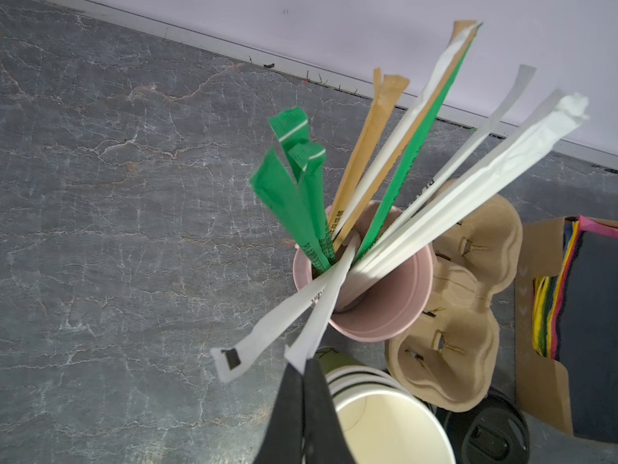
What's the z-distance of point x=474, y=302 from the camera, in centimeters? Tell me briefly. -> 28 centimetres.
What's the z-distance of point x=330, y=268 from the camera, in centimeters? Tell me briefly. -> Depth: 19 centimetres.
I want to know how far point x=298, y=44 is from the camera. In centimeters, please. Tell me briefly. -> I'd estimate 33 centimetres.
